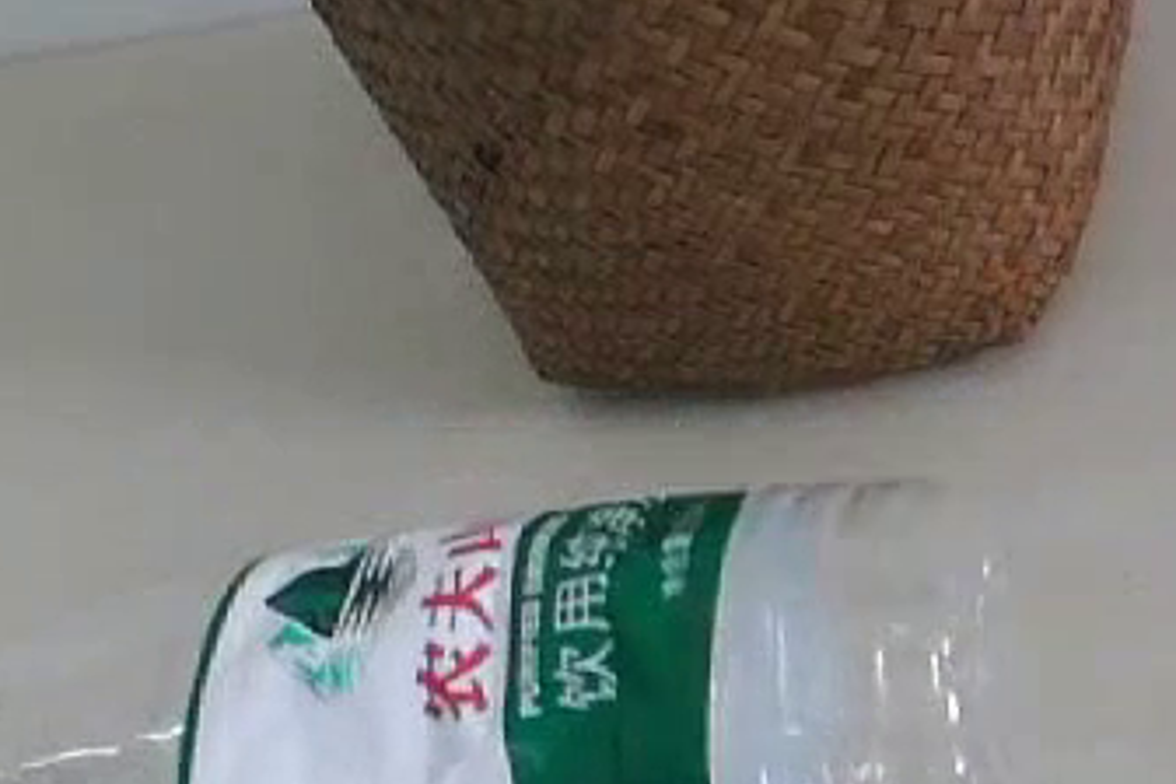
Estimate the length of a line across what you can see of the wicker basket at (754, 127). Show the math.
True size ≈ 18.6 cm
Edge pixels: (393, 127), (1107, 127)
Size in pixels = 1107 - 393 = 714 px
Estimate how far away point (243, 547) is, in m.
0.55
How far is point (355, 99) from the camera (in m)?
0.70
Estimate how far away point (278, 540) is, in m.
0.55
